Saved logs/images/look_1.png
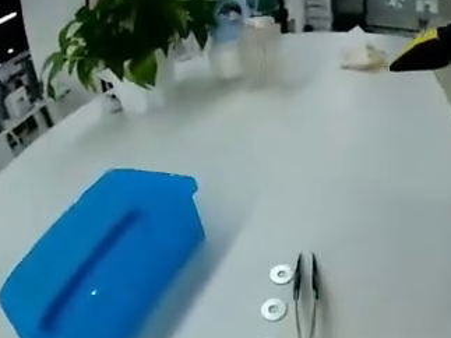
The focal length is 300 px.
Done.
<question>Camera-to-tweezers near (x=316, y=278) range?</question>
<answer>183 mm from the camera.</answer>
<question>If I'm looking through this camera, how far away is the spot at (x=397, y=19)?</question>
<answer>It's 4398 mm away.</answer>
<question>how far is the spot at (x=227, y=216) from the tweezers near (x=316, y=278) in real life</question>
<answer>Looks like 106 mm.</answer>
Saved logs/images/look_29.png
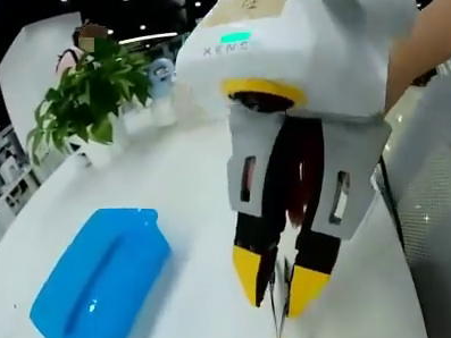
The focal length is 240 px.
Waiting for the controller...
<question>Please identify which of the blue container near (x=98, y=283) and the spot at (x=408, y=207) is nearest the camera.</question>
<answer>The spot at (x=408, y=207) sits closer.</answer>
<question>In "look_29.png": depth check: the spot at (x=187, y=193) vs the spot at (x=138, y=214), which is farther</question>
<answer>Probably the spot at (x=187, y=193).</answer>
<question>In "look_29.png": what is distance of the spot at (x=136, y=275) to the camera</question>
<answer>Maybe 204 mm.</answer>
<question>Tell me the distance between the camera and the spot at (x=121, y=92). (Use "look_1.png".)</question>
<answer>Roughly 639 mm from the viewpoint.</answer>
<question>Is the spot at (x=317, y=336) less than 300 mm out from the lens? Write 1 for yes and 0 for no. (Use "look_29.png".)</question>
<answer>1</answer>
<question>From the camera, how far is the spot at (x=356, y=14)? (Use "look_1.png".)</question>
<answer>The camera is 4792 mm from the spot at (x=356, y=14).</answer>
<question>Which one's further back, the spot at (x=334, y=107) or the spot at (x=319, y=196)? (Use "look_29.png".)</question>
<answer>The spot at (x=319, y=196) sits farther back.</answer>
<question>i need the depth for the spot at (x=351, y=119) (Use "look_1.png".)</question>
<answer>The spot at (x=351, y=119) sits about 393 mm away.</answer>
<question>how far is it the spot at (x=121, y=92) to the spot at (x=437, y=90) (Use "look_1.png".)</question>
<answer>Best guess: 670 mm.</answer>
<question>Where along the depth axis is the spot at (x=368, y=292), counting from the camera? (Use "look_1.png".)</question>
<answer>164 mm or so.</answer>
